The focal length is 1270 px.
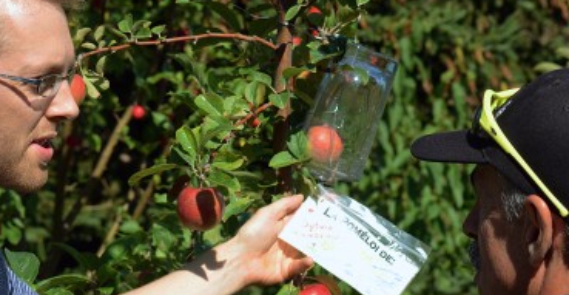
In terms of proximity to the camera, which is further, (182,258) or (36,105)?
(182,258)

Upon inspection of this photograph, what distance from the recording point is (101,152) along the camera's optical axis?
14.2 feet

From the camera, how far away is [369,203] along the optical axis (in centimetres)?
441

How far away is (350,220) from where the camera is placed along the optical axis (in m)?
2.12

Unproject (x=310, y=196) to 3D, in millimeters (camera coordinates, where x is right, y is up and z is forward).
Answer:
(45, -84, 2173)

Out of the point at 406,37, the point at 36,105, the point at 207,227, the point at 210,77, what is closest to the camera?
the point at 36,105

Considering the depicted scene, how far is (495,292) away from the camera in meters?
1.69

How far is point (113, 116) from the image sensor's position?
4290 millimetres

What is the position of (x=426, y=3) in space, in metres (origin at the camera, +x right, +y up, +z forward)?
(0.60, 0.61, 5.46)

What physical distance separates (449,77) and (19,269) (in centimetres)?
285

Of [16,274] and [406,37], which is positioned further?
[406,37]

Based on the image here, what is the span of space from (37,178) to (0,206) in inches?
73.1

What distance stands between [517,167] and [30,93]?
0.64m

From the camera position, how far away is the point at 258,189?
230cm

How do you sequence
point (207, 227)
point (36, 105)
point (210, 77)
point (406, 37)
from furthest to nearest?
point (406, 37) → point (210, 77) → point (207, 227) → point (36, 105)

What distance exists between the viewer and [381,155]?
4624 mm

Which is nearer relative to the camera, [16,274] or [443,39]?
[16,274]

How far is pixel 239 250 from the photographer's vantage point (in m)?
2.19

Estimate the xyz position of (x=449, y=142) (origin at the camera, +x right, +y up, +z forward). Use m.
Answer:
(0.23, 0.01, 1.80)

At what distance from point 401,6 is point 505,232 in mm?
3671

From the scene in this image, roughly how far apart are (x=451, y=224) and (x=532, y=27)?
160cm

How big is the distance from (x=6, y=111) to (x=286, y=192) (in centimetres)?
75

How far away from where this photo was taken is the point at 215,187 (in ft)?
7.26
